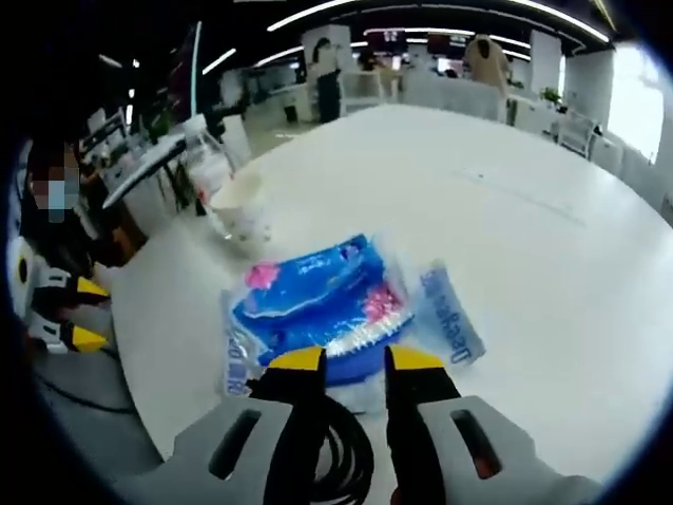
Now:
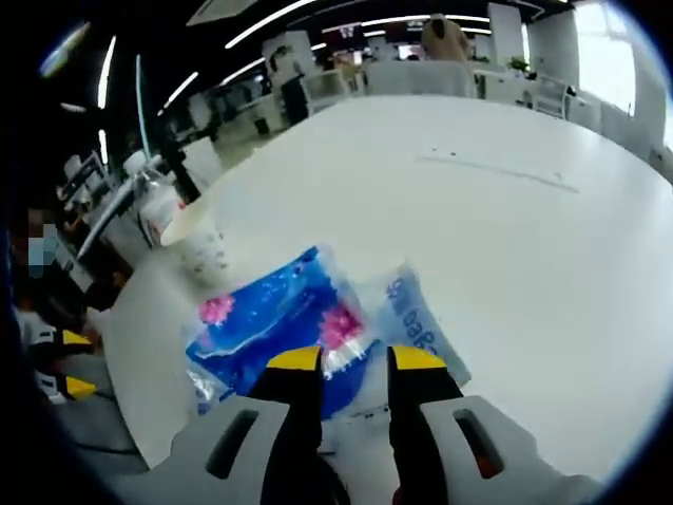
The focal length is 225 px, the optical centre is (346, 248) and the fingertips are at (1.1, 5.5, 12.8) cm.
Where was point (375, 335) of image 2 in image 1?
[410, 312]
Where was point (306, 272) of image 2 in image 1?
[363, 252]
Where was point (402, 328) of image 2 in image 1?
[432, 308]
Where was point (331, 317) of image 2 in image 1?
[375, 294]
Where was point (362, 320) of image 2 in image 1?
[401, 299]
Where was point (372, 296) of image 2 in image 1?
[410, 281]
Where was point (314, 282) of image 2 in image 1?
[370, 262]
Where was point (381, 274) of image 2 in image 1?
[415, 265]
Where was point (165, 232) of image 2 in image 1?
[212, 198]
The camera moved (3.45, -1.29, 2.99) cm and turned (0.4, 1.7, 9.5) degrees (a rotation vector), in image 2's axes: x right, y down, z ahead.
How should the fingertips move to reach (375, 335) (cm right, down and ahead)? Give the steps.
Same point in image 1: (410, 312)
Lens distortion: too large to triangulate
Depth: about 13.6 cm
Right of the camera: about 1.8 cm
Down from the camera: about 5.6 cm
Offset = (right, down, depth) - fingertips = (1.8, 5.6, 13.6) - (1.1, 5.5, 12.8) = (0.7, 0.1, 0.8) cm
If I closed now, would that point be between the fingertips? maybe
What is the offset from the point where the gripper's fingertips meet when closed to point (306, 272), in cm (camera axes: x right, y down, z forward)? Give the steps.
Same point in image 1: (363, 252)
Lens distortion: small
Corrected for the turn = (363, 252) rotated by (-0.4, -1.7, -9.5) degrees = (357, 251)
Shift in x = 357 - 306 = 51 px
Pixels from centre = 357 - 346 = 11 px
Depth = (focal length * move right - pixels from centre * move ahead) / shift = (225 * 3.45 - 11 * 2.99) / 51 = (776.25 - 32.89) / 51 = 743.36 / 51 = 14.6 cm
Right of the camera = (x - centre x) * depth / focal length = (306 - 346) * 14.6 / 225 = -2.6 cm
Down from the camera = (y - centre y) * depth / focal length = (272 - 248) * 14.6 / 225 = 1.6 cm
Offset = (right, down, depth) - fingertips = (-2.6, 1.6, 14.6) - (1.1, 5.5, 12.8) = (-3.7, -3.9, 1.8) cm
If I closed now, would that point be between the fingertips? no
